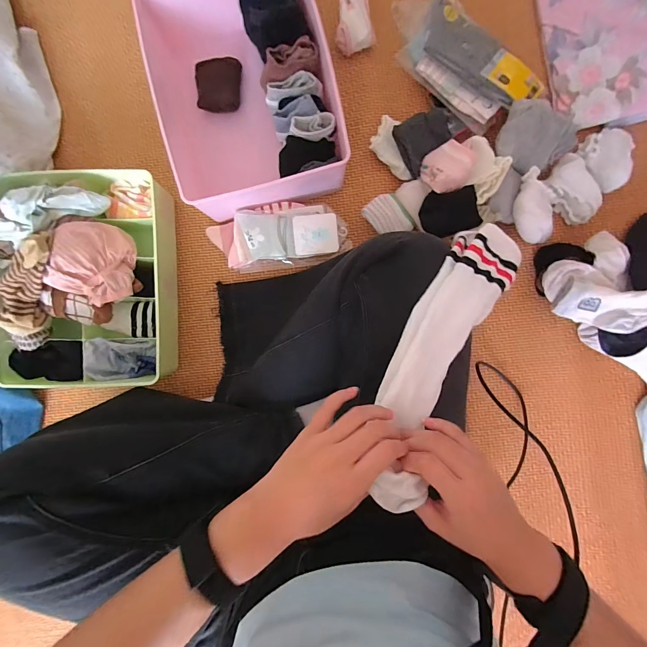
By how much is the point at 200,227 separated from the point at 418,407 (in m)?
0.450

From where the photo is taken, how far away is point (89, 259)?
1.458 ft

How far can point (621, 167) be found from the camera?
466mm

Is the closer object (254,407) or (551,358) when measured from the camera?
(254,407)

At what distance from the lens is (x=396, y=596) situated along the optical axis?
11.69 inches

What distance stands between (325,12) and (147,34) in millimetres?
273

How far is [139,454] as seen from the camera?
407 millimetres

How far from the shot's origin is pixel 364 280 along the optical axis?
34.9 centimetres

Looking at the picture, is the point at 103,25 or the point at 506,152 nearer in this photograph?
the point at 506,152

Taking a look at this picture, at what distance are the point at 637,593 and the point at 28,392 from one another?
1009 millimetres

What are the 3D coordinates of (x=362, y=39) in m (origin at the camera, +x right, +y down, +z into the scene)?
(0.060, -0.438, 0.492)

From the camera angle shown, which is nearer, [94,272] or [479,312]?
[479,312]

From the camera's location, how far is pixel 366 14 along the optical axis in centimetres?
48.8

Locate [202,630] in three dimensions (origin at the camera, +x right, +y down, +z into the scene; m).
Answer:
(-0.140, 0.355, 0.369)

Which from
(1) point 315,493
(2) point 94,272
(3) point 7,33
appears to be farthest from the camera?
(3) point 7,33

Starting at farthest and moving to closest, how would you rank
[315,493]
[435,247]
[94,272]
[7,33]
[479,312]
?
[7,33] > [94,272] > [435,247] > [479,312] > [315,493]

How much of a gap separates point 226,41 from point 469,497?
691 millimetres

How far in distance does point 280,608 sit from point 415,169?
1.849ft

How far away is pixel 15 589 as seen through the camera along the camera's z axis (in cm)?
31.6

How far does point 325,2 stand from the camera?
0.507 meters

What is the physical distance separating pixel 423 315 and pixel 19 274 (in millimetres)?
515

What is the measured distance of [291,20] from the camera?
46.1 centimetres

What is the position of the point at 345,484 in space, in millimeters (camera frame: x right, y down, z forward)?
(17, 121, 241)
